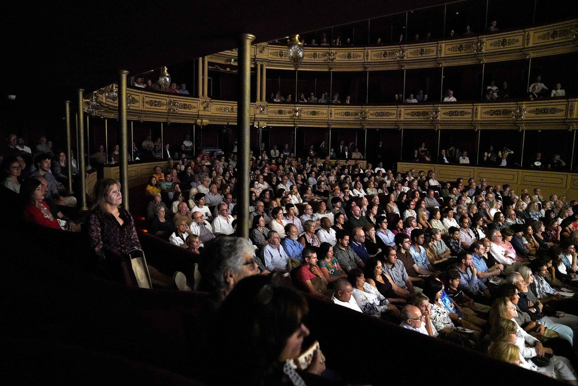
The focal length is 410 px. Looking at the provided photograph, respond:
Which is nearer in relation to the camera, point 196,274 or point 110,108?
point 196,274

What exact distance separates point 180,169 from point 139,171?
1577 mm

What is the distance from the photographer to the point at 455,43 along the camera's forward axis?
15.5 m

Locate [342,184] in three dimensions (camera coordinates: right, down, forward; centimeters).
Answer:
(126, -21, 973)

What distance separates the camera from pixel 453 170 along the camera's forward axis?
618 inches

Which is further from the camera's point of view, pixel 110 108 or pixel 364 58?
pixel 364 58

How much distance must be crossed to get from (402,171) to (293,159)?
453 centimetres

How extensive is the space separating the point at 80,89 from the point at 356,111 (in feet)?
46.3

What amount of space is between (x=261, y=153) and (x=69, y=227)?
43.2 feet

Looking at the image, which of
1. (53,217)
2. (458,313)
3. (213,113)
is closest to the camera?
(53,217)

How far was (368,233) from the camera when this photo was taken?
6.70 m

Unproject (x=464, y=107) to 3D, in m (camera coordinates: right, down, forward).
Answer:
(6.66, -3.23, 15.63)

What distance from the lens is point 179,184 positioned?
29.3 feet

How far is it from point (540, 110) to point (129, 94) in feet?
43.8

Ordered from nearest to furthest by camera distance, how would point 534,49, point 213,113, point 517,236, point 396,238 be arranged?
point 396,238 → point 517,236 → point 534,49 → point 213,113

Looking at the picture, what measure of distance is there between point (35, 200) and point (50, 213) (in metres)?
0.71

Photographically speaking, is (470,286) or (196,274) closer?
(196,274)

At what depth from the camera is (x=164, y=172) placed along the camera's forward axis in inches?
528

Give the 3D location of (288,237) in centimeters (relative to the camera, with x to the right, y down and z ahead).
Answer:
(-1, 66, 606)

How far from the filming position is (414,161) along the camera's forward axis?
653 inches

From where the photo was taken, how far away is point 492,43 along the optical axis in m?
14.7

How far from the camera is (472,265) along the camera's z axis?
5.64 meters

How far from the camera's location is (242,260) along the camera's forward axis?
1838mm
